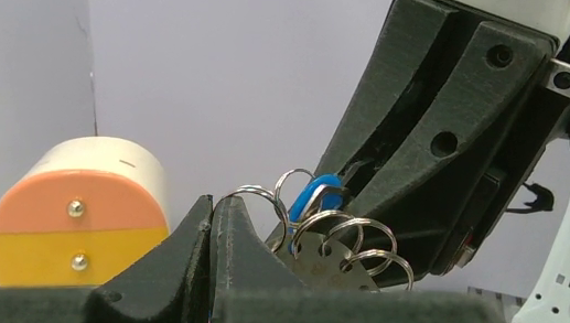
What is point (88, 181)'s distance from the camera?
0.568m

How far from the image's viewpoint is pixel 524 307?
497 mm

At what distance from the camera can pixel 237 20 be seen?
2.656 feet

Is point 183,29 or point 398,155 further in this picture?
point 183,29

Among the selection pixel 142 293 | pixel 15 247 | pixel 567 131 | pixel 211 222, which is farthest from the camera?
pixel 15 247

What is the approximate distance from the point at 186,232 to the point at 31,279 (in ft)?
1.923

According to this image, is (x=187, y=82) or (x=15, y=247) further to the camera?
(x=187, y=82)

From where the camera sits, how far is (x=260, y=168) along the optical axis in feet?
2.892

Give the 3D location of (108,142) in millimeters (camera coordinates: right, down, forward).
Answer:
(-261, -28, 682)

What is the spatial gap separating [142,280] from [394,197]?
104 millimetres

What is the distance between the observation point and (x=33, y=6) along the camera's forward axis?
0.767 m

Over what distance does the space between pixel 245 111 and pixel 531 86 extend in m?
0.713

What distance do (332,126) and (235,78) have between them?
191 millimetres

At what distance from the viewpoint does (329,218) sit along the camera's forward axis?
0.162 m

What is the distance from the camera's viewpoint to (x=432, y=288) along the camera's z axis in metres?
0.839

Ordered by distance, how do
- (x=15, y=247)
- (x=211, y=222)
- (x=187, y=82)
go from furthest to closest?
(x=187, y=82) > (x=15, y=247) > (x=211, y=222)

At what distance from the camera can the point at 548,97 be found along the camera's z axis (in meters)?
0.174

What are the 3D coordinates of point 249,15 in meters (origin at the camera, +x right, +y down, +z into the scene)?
(-0.061, -0.247, 0.801)

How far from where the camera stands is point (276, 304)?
3.3 centimetres

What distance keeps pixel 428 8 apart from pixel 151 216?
0.499 meters

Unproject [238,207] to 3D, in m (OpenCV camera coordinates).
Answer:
(-0.013, 0.012, 0.128)

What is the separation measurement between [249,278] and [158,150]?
35.24 inches

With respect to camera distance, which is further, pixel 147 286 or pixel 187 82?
pixel 187 82
